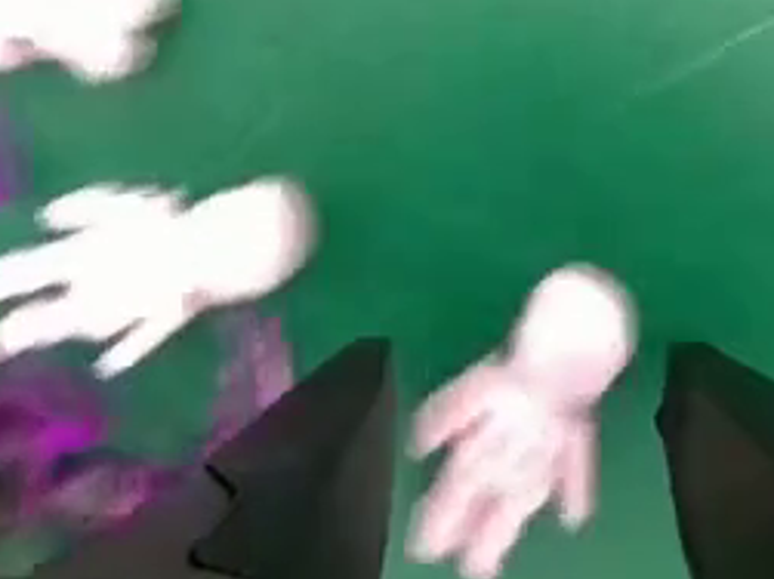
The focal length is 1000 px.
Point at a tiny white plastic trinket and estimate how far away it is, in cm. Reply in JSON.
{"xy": [510, 417], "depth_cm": 11.2}
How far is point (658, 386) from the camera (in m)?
0.116
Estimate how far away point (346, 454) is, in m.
0.077
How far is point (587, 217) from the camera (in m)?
0.113
